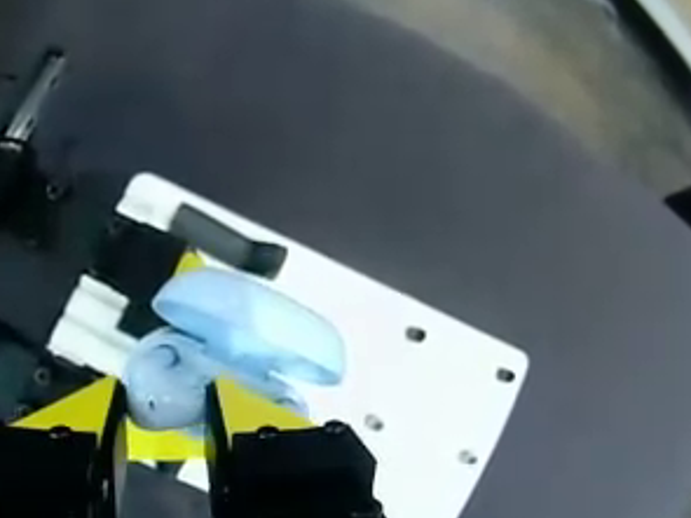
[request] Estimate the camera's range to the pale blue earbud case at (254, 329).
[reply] Somewhere near 10.7 centimeters.
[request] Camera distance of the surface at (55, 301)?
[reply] Depth: 25.3 centimeters.
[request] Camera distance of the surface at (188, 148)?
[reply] Approximately 28.6 centimeters.
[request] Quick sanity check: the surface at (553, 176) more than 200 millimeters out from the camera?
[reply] yes
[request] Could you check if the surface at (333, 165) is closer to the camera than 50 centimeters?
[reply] yes
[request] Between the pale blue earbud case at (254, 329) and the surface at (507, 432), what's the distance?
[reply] I get 29.6 centimeters.
